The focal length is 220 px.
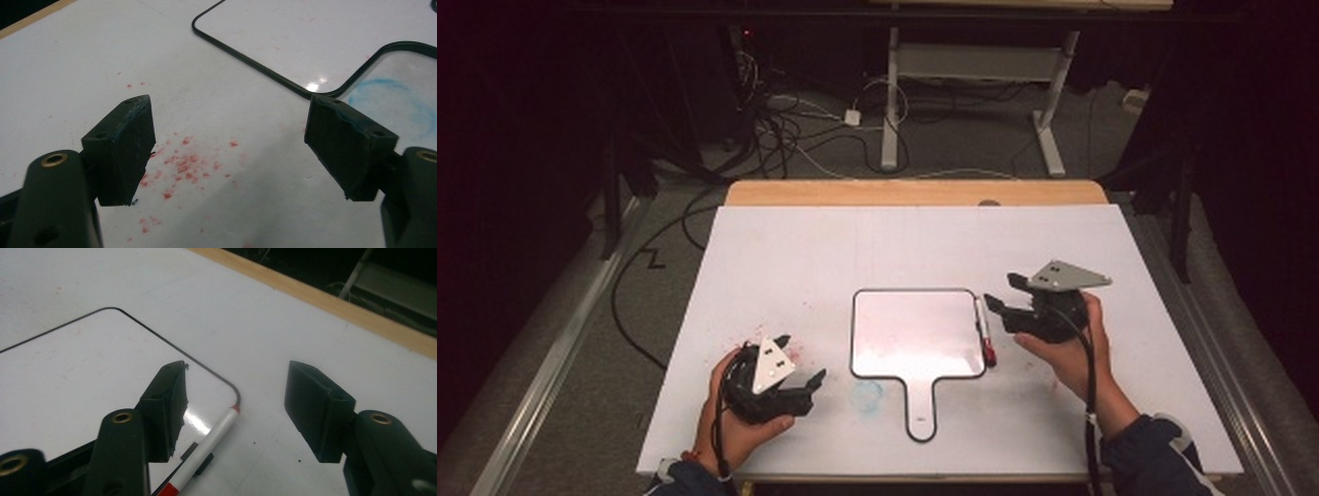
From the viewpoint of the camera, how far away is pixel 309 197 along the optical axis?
0.392 ft

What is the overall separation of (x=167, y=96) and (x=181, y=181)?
0.074m

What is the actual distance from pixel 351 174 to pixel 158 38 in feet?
0.697

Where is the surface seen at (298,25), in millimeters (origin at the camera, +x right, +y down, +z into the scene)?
(69, -85, 193)

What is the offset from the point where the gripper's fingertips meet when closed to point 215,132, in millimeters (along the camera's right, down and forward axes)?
(-7, 10, 45)

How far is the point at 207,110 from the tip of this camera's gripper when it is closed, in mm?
58

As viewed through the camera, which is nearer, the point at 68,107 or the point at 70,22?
the point at 68,107

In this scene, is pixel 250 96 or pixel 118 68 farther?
pixel 118 68

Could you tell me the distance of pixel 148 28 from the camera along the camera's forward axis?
0.243m

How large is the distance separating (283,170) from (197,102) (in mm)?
80

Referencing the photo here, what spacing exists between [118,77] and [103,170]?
15.3 cm

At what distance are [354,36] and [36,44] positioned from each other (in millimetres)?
344

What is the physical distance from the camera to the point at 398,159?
70mm

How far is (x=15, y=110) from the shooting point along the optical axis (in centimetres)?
20.6

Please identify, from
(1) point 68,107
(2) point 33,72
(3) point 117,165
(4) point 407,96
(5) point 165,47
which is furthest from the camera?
(2) point 33,72

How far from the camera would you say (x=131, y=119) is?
0.086 metres

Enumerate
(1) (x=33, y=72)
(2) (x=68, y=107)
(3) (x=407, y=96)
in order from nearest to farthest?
(3) (x=407, y=96) → (2) (x=68, y=107) → (1) (x=33, y=72)

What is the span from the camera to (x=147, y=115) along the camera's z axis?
0.102 metres

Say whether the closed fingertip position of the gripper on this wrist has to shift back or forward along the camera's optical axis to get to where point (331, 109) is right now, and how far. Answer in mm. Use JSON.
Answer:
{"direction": "back", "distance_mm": 19}

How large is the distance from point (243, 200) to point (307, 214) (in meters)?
0.034

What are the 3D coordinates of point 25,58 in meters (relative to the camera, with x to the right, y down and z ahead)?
(-0.223, -0.076, 0.256)

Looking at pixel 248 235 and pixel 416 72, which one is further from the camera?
pixel 416 72

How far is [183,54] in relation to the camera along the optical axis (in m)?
0.206

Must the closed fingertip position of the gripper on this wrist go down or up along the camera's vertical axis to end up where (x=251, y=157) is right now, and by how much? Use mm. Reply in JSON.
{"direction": "down", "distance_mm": 25}

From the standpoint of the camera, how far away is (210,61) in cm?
19.3

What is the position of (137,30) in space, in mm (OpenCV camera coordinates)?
(-89, -103, 245)

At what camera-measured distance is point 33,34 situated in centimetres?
28.5
